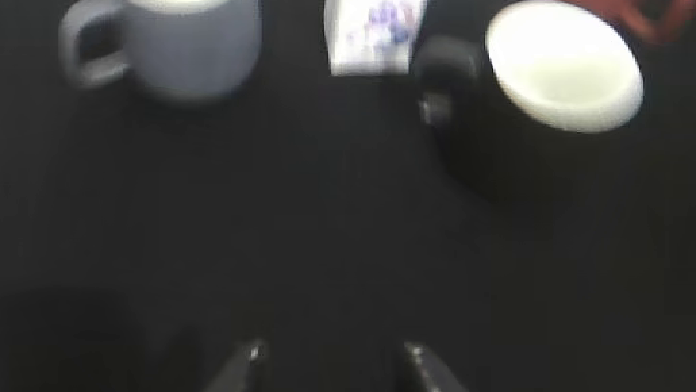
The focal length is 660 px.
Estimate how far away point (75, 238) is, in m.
0.375
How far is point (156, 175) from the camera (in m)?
0.401
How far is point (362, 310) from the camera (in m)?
0.369
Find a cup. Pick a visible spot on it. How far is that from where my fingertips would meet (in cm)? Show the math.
Where the fingertips would meet: pixel (330, 389), depth: about 12.0 cm
Cup: pixel (548, 89), depth: about 36.5 cm
Forward = object depth - fingertip depth = 36.5 - 12.0 = 24.5 cm
Right of the fingertips: about 12.3 cm
Down from the fingertips: about -10.0 cm
Distance = sqrt(forward^2 + right^2 + down^2) = sqrt(24.5^2 + 12.3^2 + (-10.0)^2) = 29.2 cm
